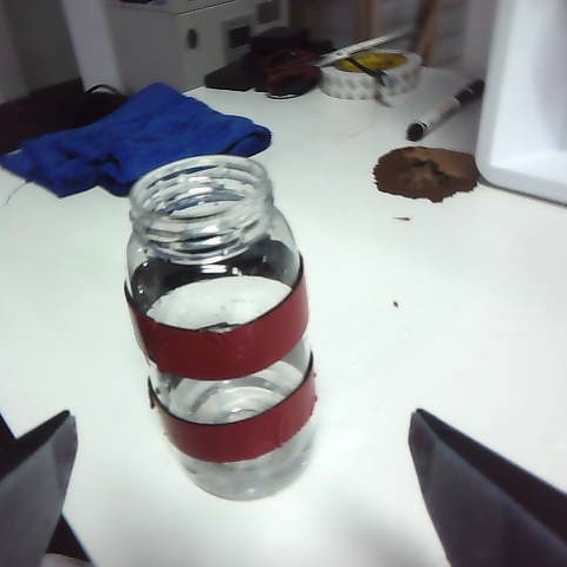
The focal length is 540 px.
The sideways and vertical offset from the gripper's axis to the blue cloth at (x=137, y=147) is 0.080 m left and 0.059 m down.
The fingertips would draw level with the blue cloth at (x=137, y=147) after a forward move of 0.387 m.
